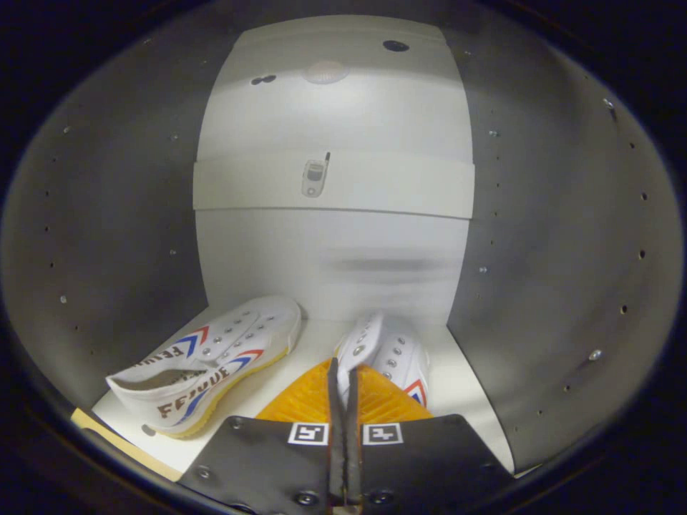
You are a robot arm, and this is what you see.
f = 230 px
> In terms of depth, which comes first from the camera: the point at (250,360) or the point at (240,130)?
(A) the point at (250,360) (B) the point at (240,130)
(A)
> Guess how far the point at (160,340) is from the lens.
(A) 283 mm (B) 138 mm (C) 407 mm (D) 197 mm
(D)
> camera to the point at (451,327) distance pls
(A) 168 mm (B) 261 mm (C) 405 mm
(B)
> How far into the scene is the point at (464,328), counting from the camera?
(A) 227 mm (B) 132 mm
(A)
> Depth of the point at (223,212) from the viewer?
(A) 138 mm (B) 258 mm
(B)
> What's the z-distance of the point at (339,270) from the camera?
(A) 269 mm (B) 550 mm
(A)
